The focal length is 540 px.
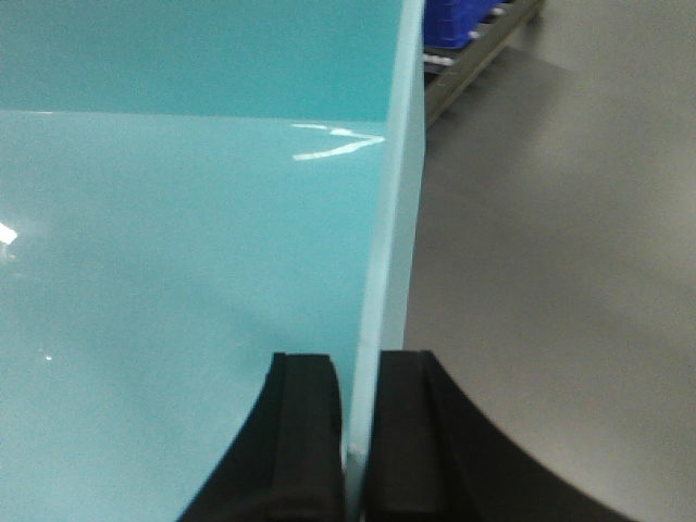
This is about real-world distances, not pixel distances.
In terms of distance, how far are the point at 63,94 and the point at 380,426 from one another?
23.9 cm

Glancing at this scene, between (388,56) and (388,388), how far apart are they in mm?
147

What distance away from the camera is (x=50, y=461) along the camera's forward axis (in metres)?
0.196

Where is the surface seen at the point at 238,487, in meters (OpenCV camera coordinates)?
(-0.015, 0.032, 0.073)

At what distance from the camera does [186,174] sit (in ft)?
0.748

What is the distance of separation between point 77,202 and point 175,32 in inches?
3.30

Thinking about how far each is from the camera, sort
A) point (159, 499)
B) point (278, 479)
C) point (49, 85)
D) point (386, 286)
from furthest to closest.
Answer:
point (49, 85) > point (159, 499) > point (386, 286) > point (278, 479)

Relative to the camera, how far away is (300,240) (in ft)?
0.702

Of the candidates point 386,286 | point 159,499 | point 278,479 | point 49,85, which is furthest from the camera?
point 49,85

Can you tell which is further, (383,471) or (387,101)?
(387,101)

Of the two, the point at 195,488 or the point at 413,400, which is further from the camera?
the point at 195,488

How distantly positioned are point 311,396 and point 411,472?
0.026 metres

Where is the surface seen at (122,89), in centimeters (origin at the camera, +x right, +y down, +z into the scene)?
(-9.8, -6.8, 23.5)

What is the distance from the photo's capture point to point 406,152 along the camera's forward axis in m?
0.131

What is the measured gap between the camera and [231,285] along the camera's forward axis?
0.209 meters

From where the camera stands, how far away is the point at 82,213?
0.228 meters

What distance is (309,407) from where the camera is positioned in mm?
92

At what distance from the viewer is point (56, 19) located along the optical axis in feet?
0.731

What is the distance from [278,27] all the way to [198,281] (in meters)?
0.101

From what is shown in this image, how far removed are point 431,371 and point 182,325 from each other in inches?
5.13

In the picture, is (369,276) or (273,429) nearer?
(273,429)

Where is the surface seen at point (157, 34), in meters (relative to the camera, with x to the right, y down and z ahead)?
(-0.074, -0.083, 0.212)

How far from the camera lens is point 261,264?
0.693ft
